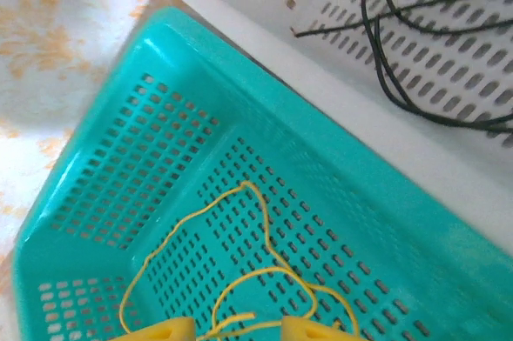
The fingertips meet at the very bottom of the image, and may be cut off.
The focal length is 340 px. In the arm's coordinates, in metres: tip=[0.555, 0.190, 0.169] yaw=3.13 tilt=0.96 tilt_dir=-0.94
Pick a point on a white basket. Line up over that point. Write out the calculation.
White basket: at (449, 75)
Spot straight below the gripper: (395, 313)
Gap right in the picture ≈ 0.047 m
Gap up in the picture ≈ 0.139 m
Picture right, in the arm's axes = (cos(yaw), sin(yaw)) = (cos(3.13), sin(3.13)) = (-1.000, 0.012)
Picture up, in the arm's axes = (-sin(yaw), cos(yaw)) = (-0.012, -1.000)
Move = gap right · picture right + gap up · picture up = 0.047 · (-1.000, 0.012) + 0.139 · (-0.012, -1.000) = (-0.049, -0.138) m
New position = tip + move = (0.555, 0.190) + (-0.049, -0.138) = (0.506, 0.052) m
Length of the move = √((-0.049)² + (-0.138)²) = 0.146 m
Lined up before the move (within 0.02 m)? 0.146 ≥ 0.02, so no
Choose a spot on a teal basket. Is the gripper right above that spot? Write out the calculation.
Teal basket: at (186, 121)
Spot straight below the gripper: (395, 313)
Gap right in the picture ≈ -0.141 m
Gap up in the picture ≈ 0.156 m
Picture right, in the arm's axes = (cos(yaw), sin(yaw)) = (cos(3.13), sin(3.13)) = (-1.000, 0.012)
Picture up, in the arm's axes = (-sin(yaw), cos(yaw)) = (-0.012, -1.000)
Move = gap right · picture right + gap up · picture up = -0.141 · (-1.000, 0.012) + 0.156 · (-0.012, -1.000) = (0.139, -0.158) m
New position = tip + move = (0.555, 0.190) + (0.139, -0.158) = (0.694, 0.032) m
Length of the move = √(0.139² + (-0.158)²) = 0.210 m
Lined up (within 0.02 m)? 0.210 ≥ 0.02, so no
